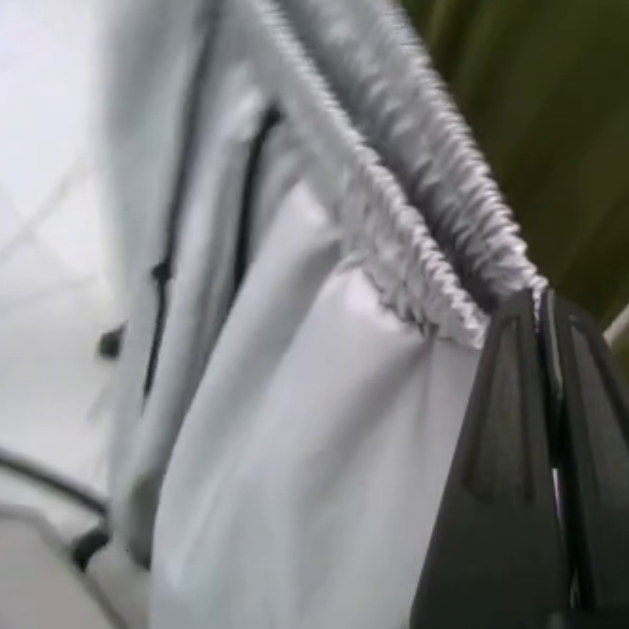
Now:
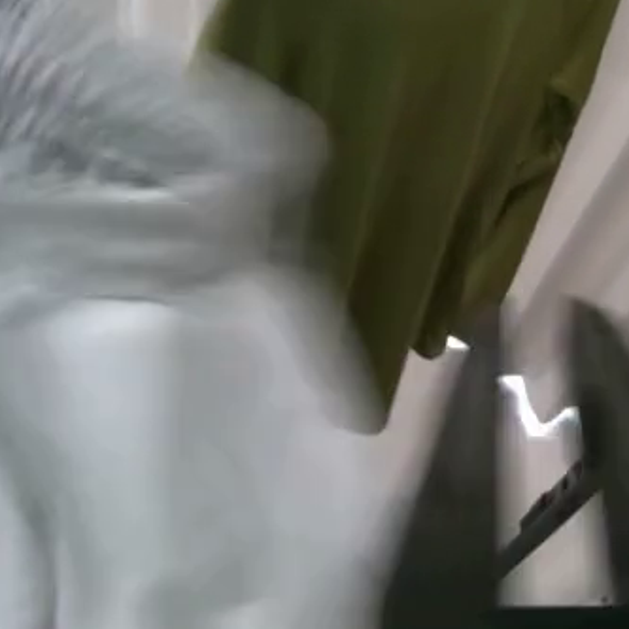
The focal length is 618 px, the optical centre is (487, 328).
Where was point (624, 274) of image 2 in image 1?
out of view
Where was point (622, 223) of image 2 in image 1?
out of view
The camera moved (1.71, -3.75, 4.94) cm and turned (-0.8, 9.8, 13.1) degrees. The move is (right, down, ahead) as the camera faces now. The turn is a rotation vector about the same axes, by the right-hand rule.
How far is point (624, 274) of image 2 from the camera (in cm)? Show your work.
In image 1: out of view, so can't triangulate
Depth by eye: about 119.8 cm
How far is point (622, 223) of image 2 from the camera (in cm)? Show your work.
In image 1: out of view, so can't triangulate
Depth by eye: about 114.2 cm
